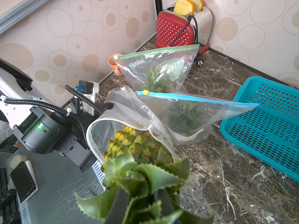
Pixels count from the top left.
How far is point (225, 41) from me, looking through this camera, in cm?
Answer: I'd say 67.4 centimetres.
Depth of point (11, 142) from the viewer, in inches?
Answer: 28.6 inches, roughly.
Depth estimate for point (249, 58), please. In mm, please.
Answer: Point (249, 58) sits about 641 millimetres away.
